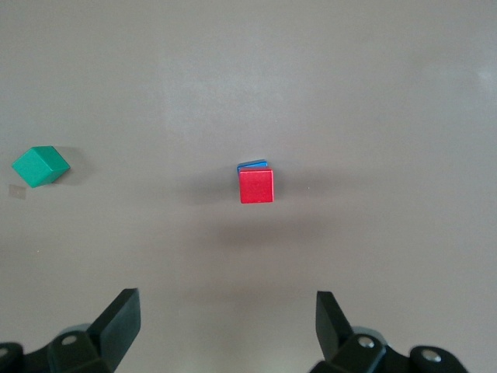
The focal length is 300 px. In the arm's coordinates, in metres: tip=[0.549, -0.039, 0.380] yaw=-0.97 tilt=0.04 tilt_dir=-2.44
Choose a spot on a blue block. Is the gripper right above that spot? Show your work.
Blue block: pixel (261, 162)
Going straight down, the gripper lands at: (240, 197)
Offset right in the image ≈ 0.034 m
Offset up in the image ≈ 0.048 m
Image right, in the arm's axes = (cos(yaw), sin(yaw)) = (cos(-0.97), sin(-0.97)) = (0.565, -0.825)
Image up, in the arm's axes = (-sin(yaw), cos(yaw)) = (0.825, 0.565)
Move = offset right · image right + offset up · image up = 0.034 · (0.565, -0.825) + 0.048 · (0.825, 0.565) = (0.059, -0.001) m
New position = tip + move = (0.549, -0.039) + (0.059, -0.001) = (0.608, -0.040) m
Distance to move = √(0.059² + (-0.001)²) = 0.059 m
Lined up (within 0.02 m)? 0.059 ≥ 0.02, so no
